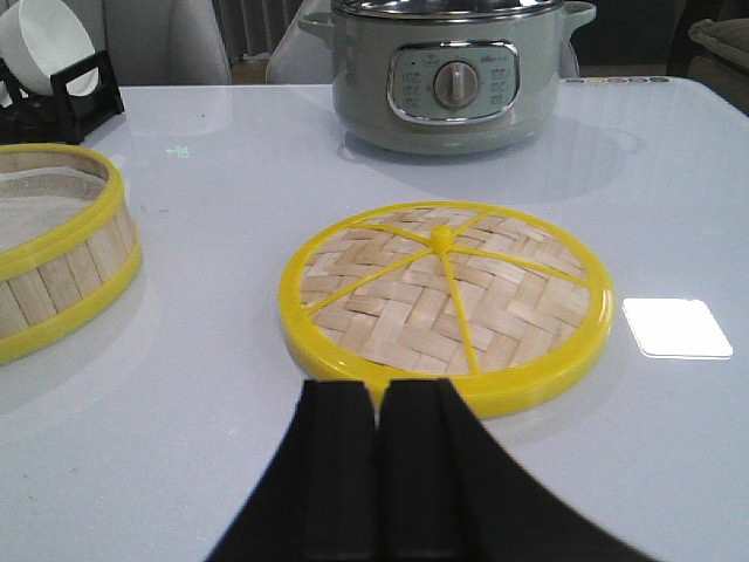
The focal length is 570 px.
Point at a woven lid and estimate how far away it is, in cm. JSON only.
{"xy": [480, 295], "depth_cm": 34.8}
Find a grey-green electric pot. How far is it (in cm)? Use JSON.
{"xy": [438, 76], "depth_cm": 52.6}
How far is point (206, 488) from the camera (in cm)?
28.1
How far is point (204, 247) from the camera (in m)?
0.473
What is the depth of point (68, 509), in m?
0.275
